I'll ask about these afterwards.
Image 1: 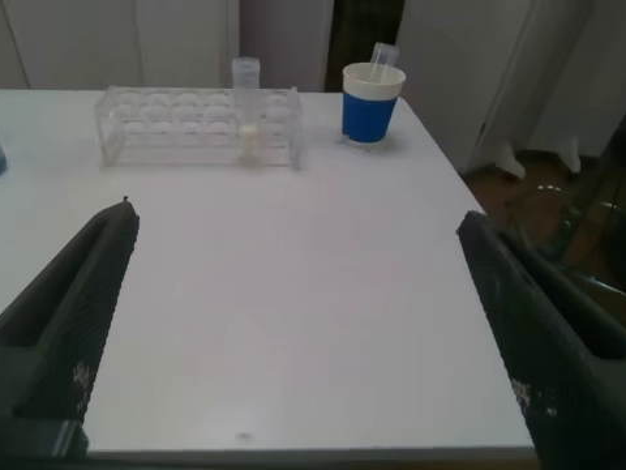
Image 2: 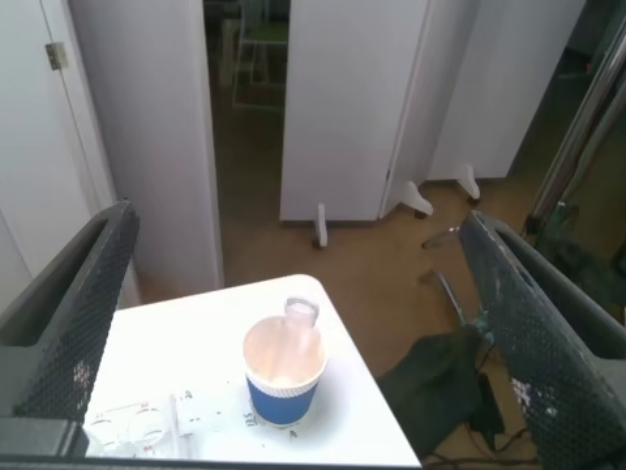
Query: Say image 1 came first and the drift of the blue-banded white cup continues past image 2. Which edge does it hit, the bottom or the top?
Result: The bottom
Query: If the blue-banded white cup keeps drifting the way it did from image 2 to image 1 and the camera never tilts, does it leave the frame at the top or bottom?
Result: Top
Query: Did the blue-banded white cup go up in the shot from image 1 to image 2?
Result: No
